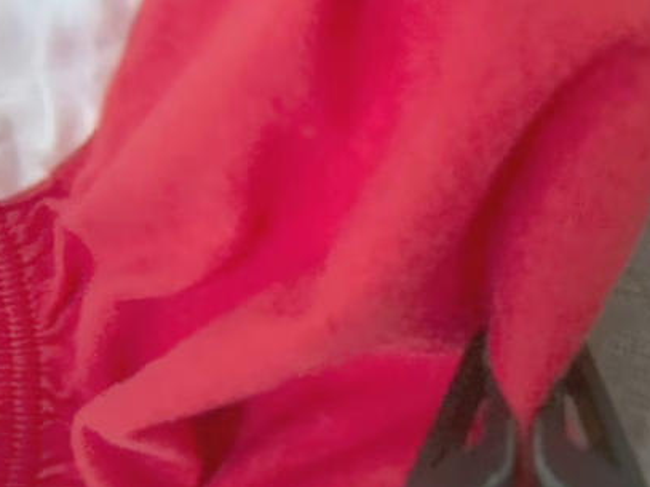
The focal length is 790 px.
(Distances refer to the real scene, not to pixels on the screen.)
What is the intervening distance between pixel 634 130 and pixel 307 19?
0.132 feet

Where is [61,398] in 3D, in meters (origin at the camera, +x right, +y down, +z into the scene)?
(-0.040, 0.025, 0.139)

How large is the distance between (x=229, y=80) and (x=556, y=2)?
0.139 feet

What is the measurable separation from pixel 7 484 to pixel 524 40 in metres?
0.106

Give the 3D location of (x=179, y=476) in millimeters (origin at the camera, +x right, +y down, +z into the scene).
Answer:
(-21, 36, 130)

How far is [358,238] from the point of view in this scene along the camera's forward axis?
0.319 ft

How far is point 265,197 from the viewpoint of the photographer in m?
0.110

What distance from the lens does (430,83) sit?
3.52 inches

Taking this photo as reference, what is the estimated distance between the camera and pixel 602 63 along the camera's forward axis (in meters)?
0.084

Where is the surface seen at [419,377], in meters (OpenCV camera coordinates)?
(0.013, 0.019, 0.111)

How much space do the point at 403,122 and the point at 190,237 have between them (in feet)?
0.124

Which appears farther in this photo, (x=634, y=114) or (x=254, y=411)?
(x=254, y=411)

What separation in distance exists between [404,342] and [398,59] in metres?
0.035

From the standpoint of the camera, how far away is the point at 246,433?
0.129 m

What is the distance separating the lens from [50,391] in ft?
0.457

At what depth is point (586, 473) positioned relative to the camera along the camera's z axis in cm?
7.1

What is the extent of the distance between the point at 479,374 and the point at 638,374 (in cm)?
2.4

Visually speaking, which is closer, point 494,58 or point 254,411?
point 494,58

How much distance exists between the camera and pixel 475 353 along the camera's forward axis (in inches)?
3.68

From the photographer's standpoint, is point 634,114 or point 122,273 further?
point 122,273

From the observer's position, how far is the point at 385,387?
114 mm
